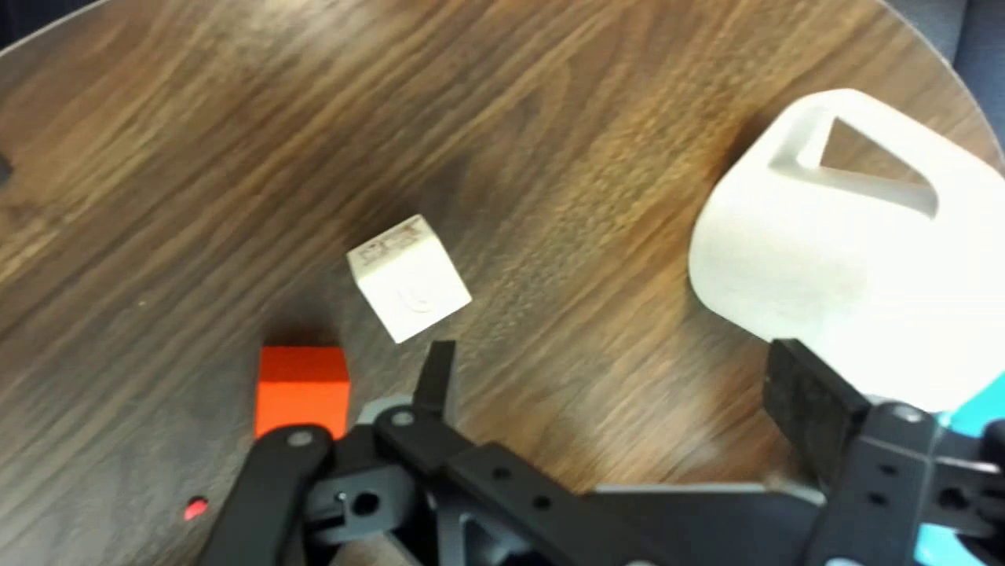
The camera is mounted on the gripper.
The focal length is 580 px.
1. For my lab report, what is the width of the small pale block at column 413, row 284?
roughly 31 millimetres
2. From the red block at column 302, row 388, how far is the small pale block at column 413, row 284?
roughly 51 millimetres
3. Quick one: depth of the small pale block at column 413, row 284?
roughly 196 millimetres
